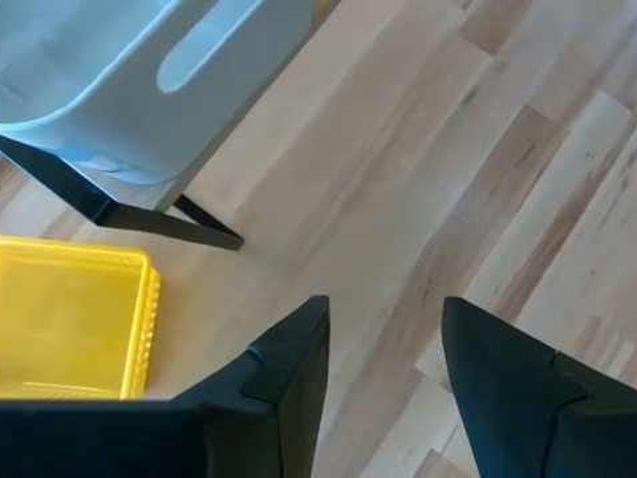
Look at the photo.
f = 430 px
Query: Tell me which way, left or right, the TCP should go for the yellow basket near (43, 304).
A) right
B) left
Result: B) left
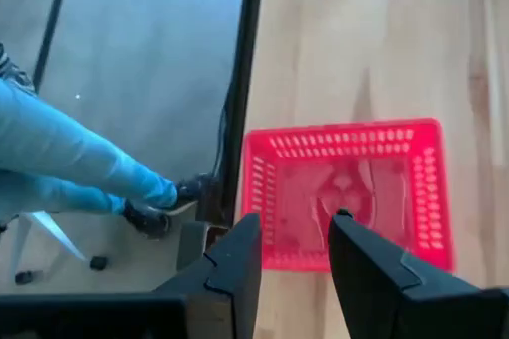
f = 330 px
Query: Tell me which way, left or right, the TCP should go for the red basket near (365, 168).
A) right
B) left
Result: A) right
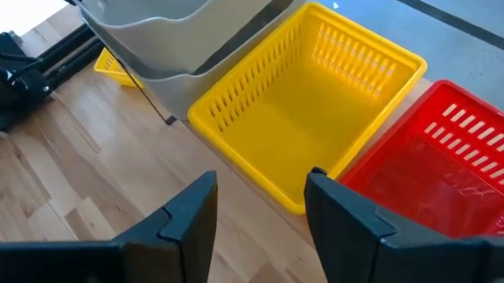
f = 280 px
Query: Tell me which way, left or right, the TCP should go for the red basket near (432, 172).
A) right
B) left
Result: A) right
